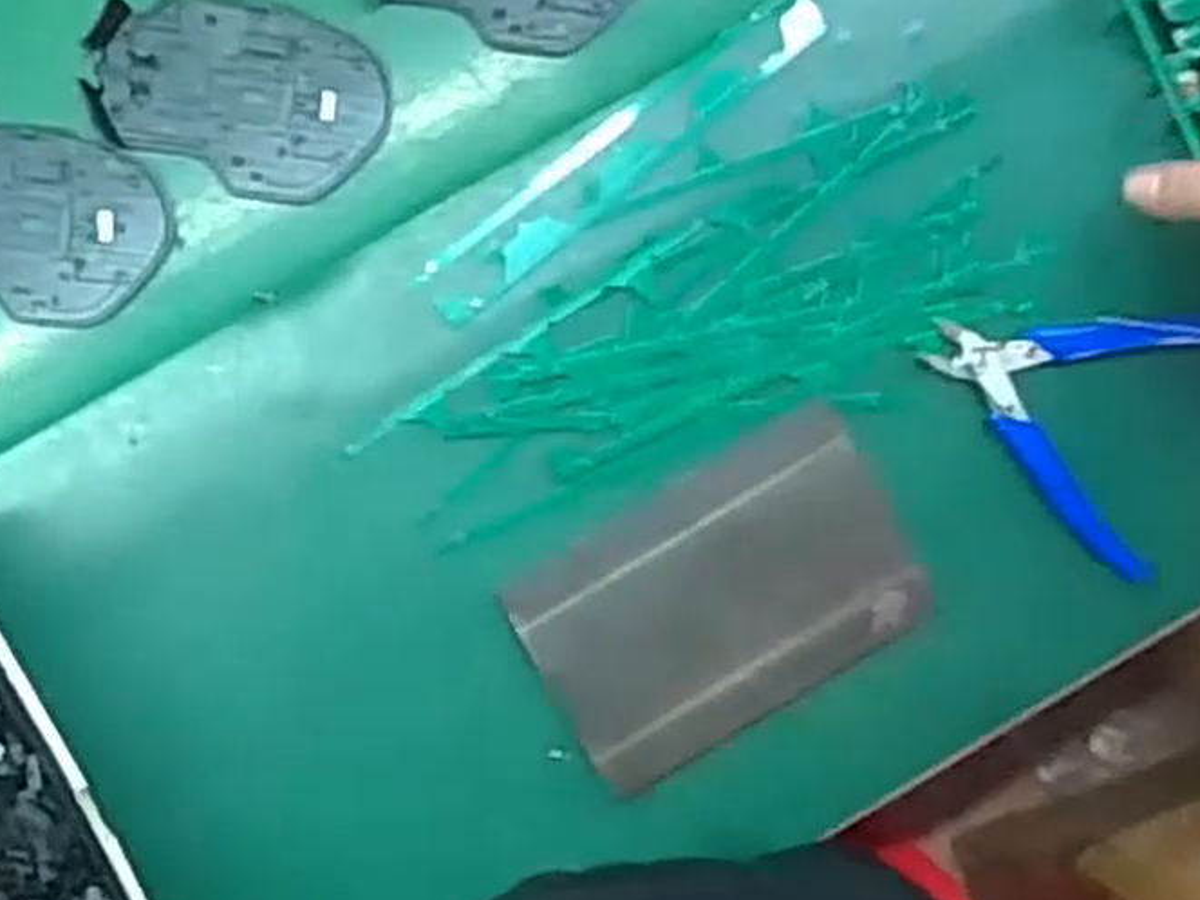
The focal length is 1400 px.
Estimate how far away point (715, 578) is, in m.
0.55
